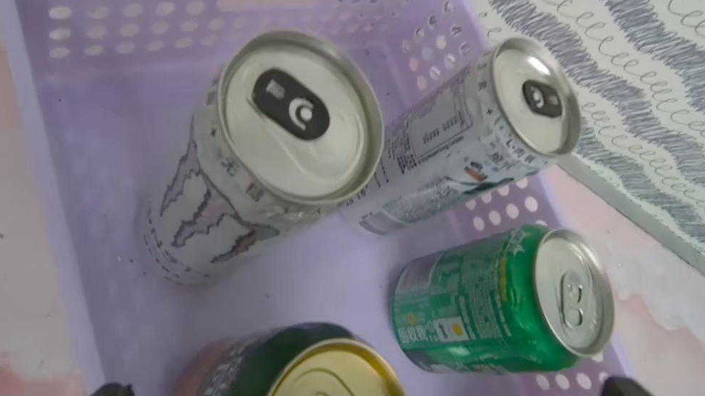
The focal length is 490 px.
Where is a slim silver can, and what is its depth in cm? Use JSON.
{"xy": [498, 121], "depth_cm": 20.0}
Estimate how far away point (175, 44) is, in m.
0.273
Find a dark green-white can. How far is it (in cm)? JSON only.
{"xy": [503, 303], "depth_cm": 22.2}
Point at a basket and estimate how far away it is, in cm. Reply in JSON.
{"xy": [124, 19], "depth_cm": 23.5}
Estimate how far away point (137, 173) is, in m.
0.257
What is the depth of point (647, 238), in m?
0.483
